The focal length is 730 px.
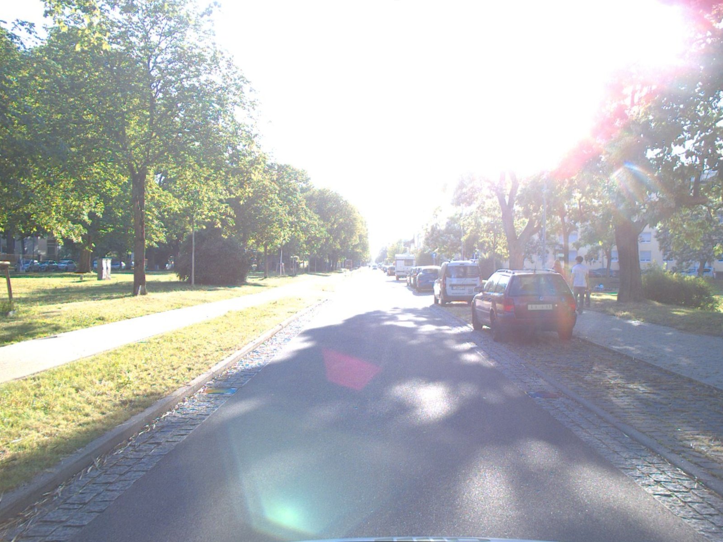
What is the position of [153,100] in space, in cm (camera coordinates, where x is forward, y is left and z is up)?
(2620, 736, 577)

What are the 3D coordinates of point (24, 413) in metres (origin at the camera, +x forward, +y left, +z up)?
(7.25, 3.27, -1.32)

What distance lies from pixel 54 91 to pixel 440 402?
17.4 meters

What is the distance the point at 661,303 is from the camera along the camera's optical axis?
24.2 metres

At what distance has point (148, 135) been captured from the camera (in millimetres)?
24695

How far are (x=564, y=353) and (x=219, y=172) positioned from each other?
14.2m

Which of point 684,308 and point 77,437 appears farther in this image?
point 684,308

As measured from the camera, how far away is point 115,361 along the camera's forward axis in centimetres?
1098

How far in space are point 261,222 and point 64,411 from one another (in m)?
37.7

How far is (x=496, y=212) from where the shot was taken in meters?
53.7

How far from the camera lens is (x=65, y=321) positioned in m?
16.4

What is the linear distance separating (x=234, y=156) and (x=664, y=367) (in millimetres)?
18018

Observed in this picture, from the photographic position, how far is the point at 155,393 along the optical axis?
8756 millimetres

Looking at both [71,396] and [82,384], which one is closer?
[71,396]

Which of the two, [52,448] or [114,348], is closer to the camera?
[52,448]

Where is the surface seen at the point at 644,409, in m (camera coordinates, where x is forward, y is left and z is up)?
(8.22, -3.23, -1.51)

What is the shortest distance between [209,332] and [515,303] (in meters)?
6.57

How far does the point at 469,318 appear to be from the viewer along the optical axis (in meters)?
22.2

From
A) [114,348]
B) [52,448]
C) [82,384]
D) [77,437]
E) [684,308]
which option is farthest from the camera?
[684,308]

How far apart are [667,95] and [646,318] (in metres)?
5.72

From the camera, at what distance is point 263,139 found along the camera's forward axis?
25.0 m

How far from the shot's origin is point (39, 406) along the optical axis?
7.58 m

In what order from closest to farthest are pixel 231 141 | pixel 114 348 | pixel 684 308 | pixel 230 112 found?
pixel 114 348 → pixel 684 308 → pixel 231 141 → pixel 230 112
